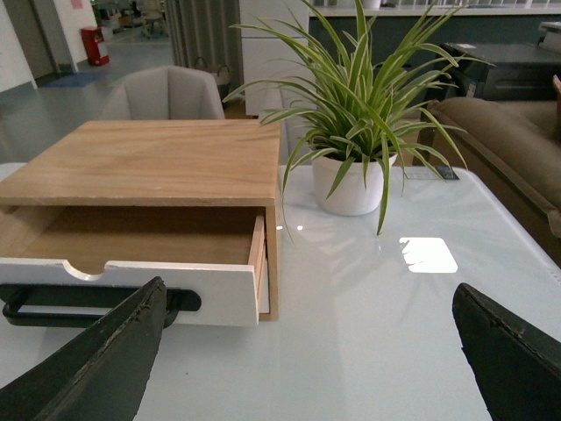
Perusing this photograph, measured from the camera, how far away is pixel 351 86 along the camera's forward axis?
607 mm

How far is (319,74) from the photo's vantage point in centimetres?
64.0

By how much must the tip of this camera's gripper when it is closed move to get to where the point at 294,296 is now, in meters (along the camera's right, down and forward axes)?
(0.015, 0.107, 0.455)

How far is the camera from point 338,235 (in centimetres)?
69.0

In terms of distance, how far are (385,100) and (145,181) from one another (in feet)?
1.440

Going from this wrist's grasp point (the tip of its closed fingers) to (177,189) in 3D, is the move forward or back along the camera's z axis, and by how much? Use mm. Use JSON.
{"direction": "forward", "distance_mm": 306}

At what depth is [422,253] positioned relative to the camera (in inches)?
25.31

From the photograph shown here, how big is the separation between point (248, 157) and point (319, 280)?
0.796ft

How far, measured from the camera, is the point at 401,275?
59.4cm

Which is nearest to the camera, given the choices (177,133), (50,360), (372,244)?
(50,360)

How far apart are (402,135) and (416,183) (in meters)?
0.251

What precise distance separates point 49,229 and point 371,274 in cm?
49.5

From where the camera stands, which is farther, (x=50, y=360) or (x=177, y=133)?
(x=177, y=133)

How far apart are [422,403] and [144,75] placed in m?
1.278

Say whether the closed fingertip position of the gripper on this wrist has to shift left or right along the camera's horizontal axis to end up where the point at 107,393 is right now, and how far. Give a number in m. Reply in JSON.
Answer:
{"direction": "left", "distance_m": 0.044}

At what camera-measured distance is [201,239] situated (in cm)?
45.8

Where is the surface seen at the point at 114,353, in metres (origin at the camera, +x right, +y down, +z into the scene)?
(-0.035, 0.029, 0.073)

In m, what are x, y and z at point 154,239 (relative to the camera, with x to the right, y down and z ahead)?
(-0.165, 0.032, 0.457)

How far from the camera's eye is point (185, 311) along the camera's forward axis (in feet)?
1.152

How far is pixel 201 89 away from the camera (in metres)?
1.232

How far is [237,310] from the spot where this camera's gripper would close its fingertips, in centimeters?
26.1

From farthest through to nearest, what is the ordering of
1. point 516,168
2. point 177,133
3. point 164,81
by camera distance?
1. point 164,81
2. point 516,168
3. point 177,133

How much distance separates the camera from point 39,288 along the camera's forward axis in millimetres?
334

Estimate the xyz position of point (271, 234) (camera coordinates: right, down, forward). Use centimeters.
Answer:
(-1.1, 2.4, 41.5)

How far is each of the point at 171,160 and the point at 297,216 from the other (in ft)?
1.115

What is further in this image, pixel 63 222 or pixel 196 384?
pixel 63 222
